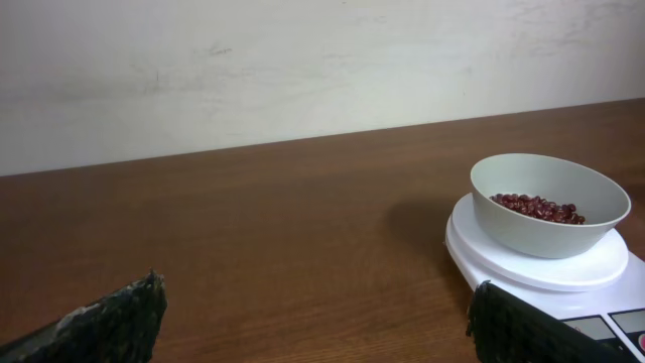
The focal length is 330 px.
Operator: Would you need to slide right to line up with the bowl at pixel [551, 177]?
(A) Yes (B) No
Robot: (A) Yes
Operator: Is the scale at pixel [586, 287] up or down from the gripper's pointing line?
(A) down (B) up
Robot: (A) down
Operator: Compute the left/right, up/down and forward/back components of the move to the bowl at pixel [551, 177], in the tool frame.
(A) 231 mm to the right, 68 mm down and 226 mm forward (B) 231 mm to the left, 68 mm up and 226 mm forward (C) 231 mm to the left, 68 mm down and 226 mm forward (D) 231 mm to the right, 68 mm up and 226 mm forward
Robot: (A) 231 mm to the right, 68 mm down and 226 mm forward
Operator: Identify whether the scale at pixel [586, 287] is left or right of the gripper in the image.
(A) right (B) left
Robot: (A) right
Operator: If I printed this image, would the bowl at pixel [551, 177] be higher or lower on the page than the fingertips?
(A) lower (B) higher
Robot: (B) higher
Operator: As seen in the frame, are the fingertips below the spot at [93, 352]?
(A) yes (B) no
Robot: (B) no
